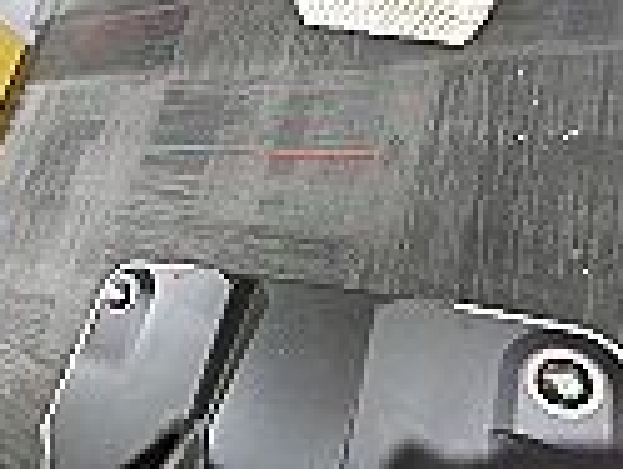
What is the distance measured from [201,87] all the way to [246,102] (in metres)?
0.158

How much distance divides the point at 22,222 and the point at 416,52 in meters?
1.133

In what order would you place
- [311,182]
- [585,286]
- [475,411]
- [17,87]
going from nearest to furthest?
[475,411] < [585,286] < [311,182] < [17,87]

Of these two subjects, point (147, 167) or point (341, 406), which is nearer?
point (341, 406)

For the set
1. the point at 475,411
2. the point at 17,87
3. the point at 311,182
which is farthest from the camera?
the point at 17,87

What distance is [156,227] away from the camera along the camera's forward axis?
0.993m

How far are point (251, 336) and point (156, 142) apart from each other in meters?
0.717

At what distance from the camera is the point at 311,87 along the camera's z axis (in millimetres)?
951

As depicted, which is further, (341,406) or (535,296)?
(535,296)

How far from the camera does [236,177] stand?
0.951 m

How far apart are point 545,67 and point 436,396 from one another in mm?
629

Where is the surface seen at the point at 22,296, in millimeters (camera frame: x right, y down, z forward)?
(-770, 166, 1090)

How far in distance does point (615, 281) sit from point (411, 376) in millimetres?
393

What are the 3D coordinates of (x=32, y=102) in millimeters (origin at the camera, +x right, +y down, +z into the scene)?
(-925, -439, 1363)

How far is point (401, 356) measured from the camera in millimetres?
447

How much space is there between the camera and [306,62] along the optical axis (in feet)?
3.211

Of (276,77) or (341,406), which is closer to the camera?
(341,406)

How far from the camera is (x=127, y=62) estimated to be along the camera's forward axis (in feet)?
4.049

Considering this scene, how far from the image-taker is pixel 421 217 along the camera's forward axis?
30.47 inches

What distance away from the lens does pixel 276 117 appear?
96.3 centimetres

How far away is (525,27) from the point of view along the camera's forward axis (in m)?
0.812

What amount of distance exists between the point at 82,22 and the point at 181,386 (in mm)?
1395

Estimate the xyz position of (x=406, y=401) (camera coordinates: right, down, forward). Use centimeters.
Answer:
(9.0, 16.1, 42.6)
